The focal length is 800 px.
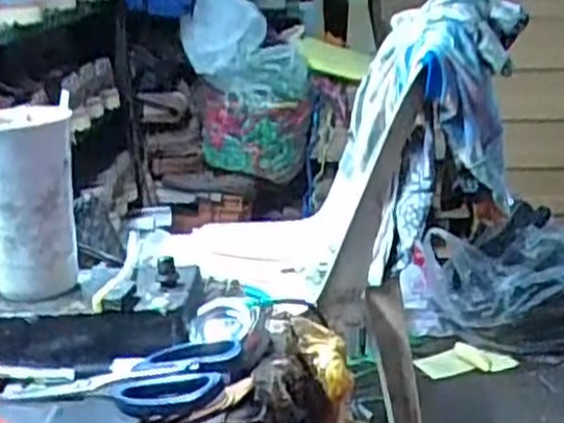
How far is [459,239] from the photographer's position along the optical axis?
1791mm

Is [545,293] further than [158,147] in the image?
No

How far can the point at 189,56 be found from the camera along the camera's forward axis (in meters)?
1.866

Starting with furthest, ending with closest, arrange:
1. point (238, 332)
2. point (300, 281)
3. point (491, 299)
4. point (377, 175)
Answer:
point (491, 299)
point (300, 281)
point (377, 175)
point (238, 332)

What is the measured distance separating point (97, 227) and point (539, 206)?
3.469ft

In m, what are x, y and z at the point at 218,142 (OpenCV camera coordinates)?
(-0.154, -0.168, 1.928)

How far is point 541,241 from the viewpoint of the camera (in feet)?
5.744

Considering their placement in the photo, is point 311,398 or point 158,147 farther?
point 158,147

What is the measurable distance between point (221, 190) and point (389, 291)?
902 millimetres

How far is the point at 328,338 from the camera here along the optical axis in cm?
62.5

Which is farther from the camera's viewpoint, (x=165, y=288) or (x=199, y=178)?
(x=199, y=178)

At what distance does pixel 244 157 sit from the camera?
1.957m

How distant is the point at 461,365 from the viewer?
5.462 ft

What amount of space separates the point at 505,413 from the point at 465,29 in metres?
0.810

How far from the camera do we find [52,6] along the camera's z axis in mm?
1522

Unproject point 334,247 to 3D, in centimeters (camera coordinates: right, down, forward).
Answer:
(8.1, 5.6, 123.3)

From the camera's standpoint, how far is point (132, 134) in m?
1.834

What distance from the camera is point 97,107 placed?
1623 millimetres

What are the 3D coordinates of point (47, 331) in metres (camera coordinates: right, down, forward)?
(-0.178, 0.091, 0.606)

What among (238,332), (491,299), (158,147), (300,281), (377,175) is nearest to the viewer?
(238,332)

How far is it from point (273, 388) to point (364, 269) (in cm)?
59.1

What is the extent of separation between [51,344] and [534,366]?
1256 mm

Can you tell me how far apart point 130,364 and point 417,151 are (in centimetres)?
59.4
